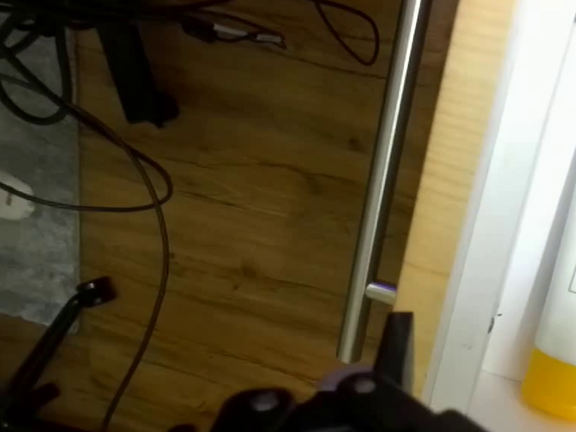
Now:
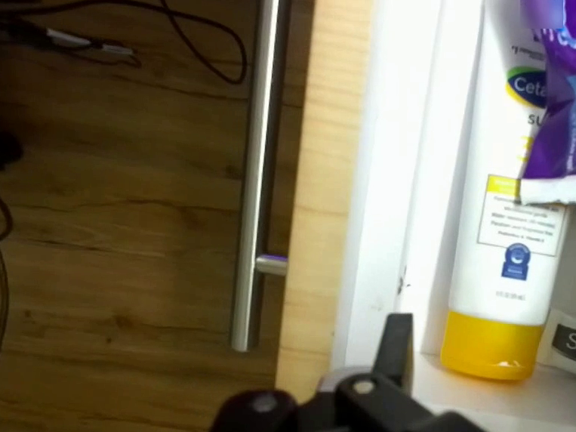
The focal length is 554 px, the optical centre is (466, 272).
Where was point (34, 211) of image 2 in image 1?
[184, 165]
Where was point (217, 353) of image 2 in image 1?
[324, 309]
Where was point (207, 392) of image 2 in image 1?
[313, 344]
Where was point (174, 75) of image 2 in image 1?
[311, 49]
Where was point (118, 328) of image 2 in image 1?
[244, 277]
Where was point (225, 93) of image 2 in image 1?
[355, 68]
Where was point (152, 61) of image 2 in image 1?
[292, 35]
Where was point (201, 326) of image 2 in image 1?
[313, 284]
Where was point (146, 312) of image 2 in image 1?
[268, 265]
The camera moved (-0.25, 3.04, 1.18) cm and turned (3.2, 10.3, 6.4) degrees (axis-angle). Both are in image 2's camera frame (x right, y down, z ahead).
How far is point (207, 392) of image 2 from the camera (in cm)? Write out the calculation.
Match in image 1: (313, 344)
Lens distortion: small
With the camera's turn undone = (313, 344) rotated by (-3.2, -10.3, -6.4) degrees = (209, 406)
Shift in y = 406 - 392 = 14 px
Pixels from centre = 406 - 272 = 134 px
Depth = (focal length * move down - pixels from centre * move ahead) / shift = (554 * 3.04 - 134 * 1.18) / 14 = (1684.16 - 158.12) / 14 = 1526.04 / 14 = 109.0 cm
